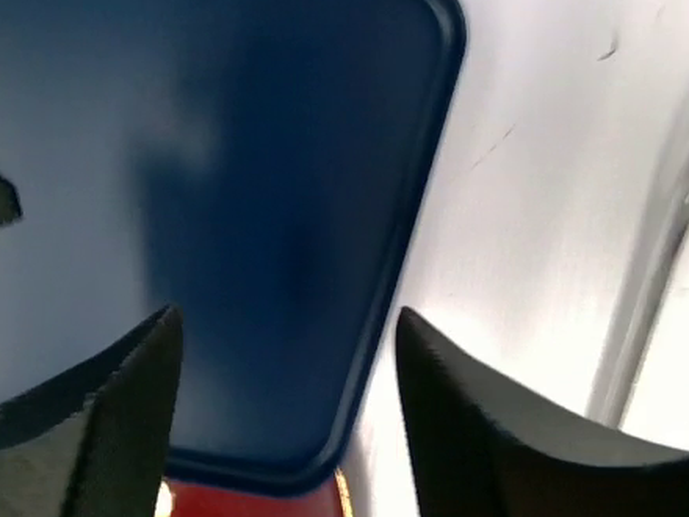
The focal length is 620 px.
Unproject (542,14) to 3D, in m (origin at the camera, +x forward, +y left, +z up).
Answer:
(0.301, -0.096, 0.118)

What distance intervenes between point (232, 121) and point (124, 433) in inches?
5.14

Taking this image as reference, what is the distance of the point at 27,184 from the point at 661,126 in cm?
27.3

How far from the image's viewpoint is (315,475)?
22.7cm

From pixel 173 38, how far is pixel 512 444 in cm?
16.9

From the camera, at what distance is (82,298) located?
0.672 ft

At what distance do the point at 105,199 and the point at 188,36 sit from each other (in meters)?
0.06

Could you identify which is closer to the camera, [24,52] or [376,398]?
[24,52]

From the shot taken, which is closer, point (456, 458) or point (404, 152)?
point (456, 458)

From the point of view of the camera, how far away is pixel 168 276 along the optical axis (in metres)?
0.21

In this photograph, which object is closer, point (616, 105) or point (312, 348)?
point (312, 348)

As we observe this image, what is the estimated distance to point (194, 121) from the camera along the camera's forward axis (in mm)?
199

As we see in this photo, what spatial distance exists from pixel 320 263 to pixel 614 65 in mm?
183

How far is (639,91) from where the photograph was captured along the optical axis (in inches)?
11.59

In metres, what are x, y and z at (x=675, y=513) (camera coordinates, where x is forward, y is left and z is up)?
(0.046, -0.024, -0.018)

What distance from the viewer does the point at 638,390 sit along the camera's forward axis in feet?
0.99

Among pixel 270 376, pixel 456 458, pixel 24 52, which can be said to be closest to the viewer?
pixel 456 458

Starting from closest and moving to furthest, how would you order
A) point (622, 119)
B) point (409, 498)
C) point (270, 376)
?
1. point (270, 376)
2. point (622, 119)
3. point (409, 498)

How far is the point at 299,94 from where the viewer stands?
204 millimetres

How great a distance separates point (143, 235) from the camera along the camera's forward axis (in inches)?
8.03

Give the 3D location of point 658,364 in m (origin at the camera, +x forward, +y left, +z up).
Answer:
(0.300, -0.147, -0.050)

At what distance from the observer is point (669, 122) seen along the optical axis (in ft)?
0.96
